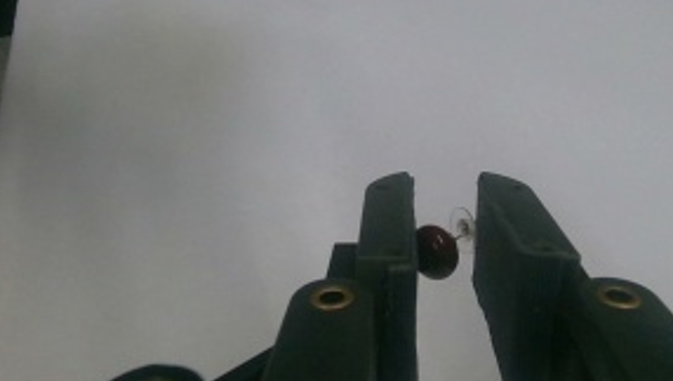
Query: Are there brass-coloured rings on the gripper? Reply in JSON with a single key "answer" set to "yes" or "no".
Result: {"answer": "yes"}
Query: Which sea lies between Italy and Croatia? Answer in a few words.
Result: The Adriatic Sea
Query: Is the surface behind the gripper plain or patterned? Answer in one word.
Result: Plain
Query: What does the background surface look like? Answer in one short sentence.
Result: It is a plain, pale grey surface.
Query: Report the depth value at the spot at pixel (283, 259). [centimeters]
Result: Somewhere near 19.2 centimetres.
